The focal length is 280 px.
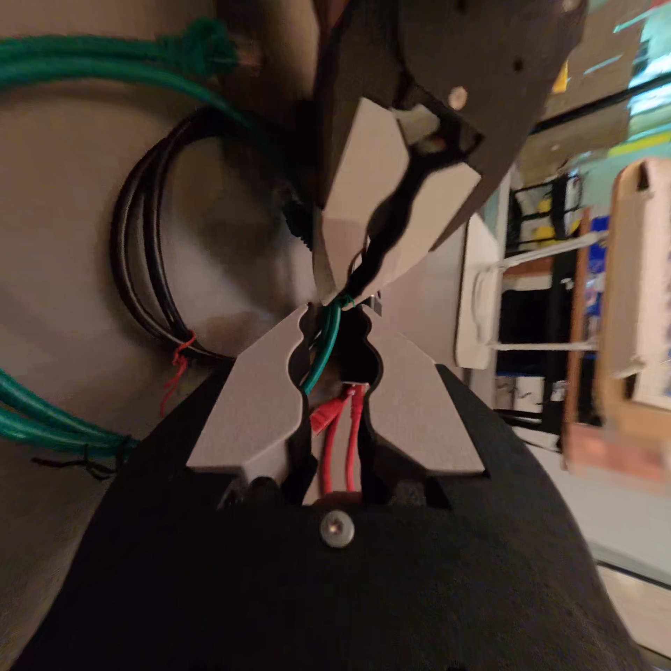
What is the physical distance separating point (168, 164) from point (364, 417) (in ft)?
0.43

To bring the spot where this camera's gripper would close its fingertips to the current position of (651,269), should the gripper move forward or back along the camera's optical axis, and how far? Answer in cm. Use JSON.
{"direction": "forward", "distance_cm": 16.3}

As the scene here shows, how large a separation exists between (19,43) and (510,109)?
6.69 inches

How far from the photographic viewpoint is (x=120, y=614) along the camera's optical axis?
40 millimetres

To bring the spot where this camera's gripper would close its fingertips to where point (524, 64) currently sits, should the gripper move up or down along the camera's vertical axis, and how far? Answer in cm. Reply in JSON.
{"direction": "up", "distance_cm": 8.3}

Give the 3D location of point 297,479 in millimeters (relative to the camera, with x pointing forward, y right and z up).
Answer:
(188, -25, -96)

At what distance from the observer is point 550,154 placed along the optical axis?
3.11m

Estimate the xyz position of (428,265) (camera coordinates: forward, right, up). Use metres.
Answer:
(0.323, 0.107, 0.080)

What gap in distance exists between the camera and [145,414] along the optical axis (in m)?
0.13

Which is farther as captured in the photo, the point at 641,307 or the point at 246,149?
the point at 641,307

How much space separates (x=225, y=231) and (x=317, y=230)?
5.4 cm

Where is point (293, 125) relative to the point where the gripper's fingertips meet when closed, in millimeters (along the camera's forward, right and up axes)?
(23, -26, 116)

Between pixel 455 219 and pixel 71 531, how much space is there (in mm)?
211

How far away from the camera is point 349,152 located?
0.354 feet

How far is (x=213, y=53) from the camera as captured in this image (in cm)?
11.7

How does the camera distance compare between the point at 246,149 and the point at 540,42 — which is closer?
the point at 540,42

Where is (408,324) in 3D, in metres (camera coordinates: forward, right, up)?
(0.296, 0.077, 0.012)

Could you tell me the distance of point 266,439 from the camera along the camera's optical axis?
0.225ft

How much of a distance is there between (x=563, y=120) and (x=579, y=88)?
1624 mm

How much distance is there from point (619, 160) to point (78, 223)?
593.6cm

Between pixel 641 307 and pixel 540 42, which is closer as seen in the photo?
pixel 540 42

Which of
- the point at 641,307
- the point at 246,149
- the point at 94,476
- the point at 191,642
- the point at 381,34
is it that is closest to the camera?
the point at 191,642

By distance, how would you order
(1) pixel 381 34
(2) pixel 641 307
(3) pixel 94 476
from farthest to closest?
(2) pixel 641 307
(3) pixel 94 476
(1) pixel 381 34

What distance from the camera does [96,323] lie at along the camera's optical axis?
4.41 inches

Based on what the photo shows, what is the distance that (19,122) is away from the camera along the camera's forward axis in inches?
3.74

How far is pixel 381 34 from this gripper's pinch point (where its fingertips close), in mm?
104

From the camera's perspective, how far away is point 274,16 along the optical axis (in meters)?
0.16
